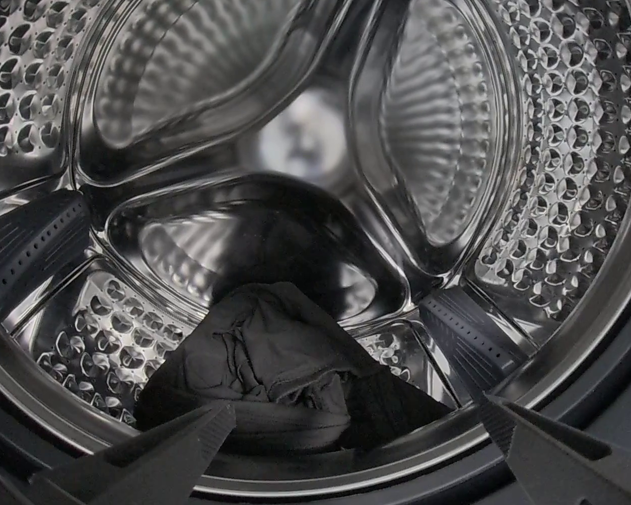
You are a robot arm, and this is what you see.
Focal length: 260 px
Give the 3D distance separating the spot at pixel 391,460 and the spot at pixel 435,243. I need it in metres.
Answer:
0.257 m
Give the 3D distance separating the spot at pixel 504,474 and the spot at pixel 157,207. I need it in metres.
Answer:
0.352 m
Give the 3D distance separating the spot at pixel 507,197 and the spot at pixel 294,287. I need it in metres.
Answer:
0.288 m
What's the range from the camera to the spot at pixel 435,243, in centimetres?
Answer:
30.8 cm
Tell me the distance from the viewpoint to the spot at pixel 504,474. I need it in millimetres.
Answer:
80 mm
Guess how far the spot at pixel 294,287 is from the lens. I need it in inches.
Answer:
12.0 in
